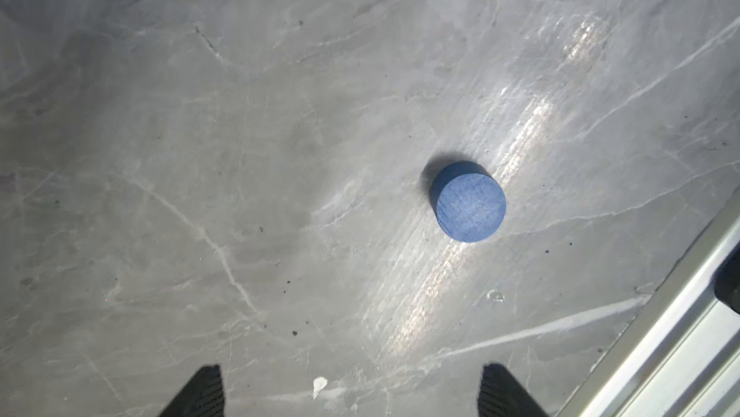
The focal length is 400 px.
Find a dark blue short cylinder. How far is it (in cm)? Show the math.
Pixel: (468, 198)
Edges: (441, 227), (491, 178)
Apparent size = √((491 - 441)² + (227 - 178)²) = 70 px
True size ≈ 2.9 cm
Depth = focal length × true size / apparent size = 400 × 2.9 / 70 = 16.6 cm
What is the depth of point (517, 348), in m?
0.21
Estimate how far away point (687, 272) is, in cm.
19.5
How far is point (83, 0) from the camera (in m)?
0.17
